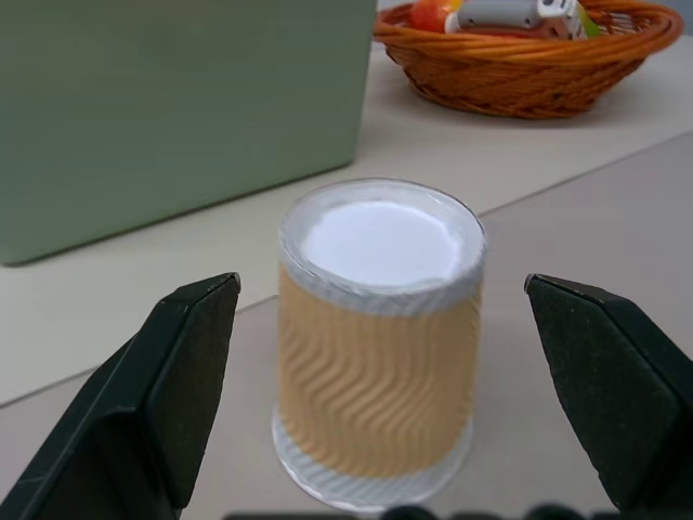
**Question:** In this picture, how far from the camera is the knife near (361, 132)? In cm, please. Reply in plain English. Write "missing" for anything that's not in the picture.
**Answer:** missing

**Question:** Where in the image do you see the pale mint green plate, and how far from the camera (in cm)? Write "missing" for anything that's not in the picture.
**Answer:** missing

